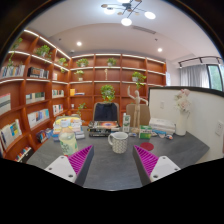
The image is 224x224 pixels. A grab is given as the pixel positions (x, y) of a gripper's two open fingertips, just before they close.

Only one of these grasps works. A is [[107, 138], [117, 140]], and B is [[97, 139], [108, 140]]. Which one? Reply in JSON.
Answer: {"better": "A", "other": "misses"}

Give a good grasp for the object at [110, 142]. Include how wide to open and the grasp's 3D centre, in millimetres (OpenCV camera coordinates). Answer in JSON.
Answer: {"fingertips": [[111, 140], [128, 139]], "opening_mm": 90, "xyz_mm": [38, 151, 442]}

